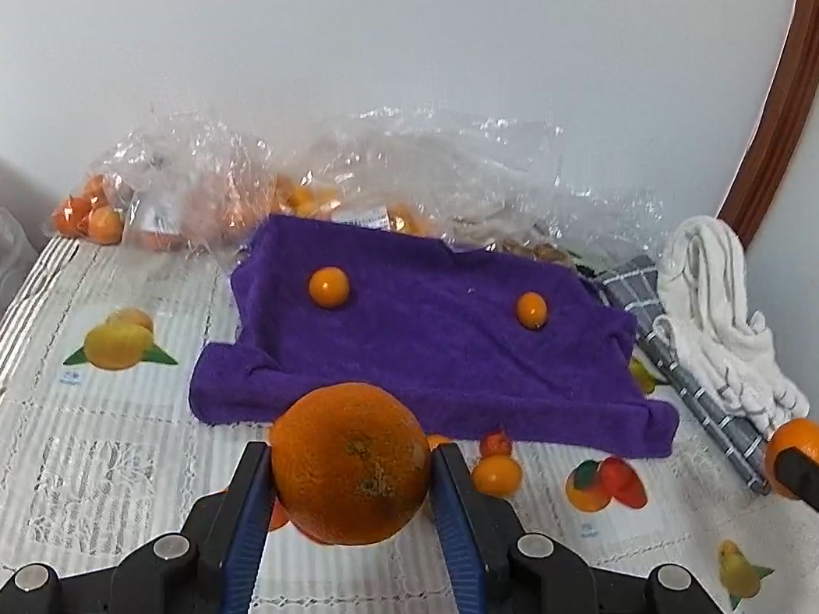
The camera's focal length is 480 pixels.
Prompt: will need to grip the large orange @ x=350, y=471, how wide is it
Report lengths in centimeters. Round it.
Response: Around 4 centimeters, I'd say.

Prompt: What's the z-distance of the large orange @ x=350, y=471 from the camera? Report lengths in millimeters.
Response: The depth is 104 millimeters.

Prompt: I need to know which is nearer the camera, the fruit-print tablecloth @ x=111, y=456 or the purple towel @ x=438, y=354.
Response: The fruit-print tablecloth sits closer.

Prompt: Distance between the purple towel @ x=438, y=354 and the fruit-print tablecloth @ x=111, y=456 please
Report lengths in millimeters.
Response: About 264 millimeters, straight-line.

